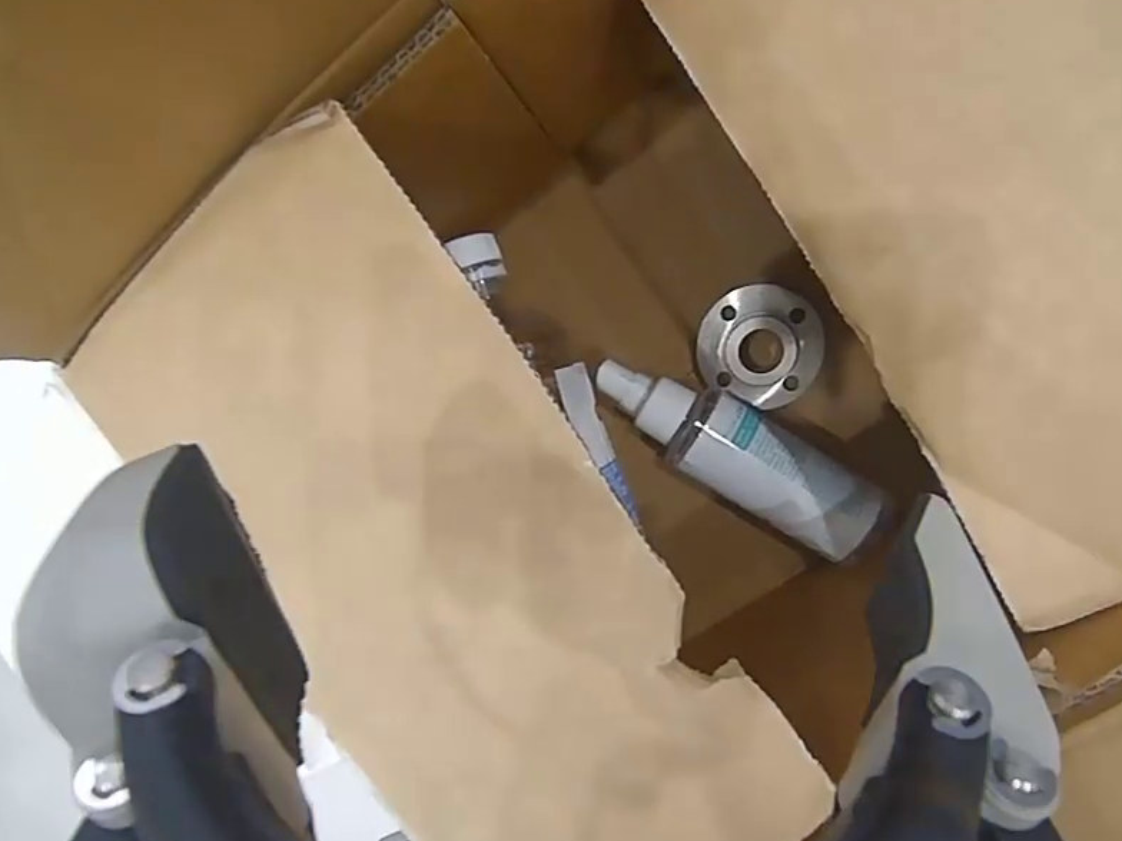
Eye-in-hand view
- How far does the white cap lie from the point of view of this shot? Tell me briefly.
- The camera is 30.2 centimetres from the white cap.
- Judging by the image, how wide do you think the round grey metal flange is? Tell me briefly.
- Somewhere near 5.6 centimetres.
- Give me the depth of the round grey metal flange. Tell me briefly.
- The camera is 29.3 centimetres from the round grey metal flange.
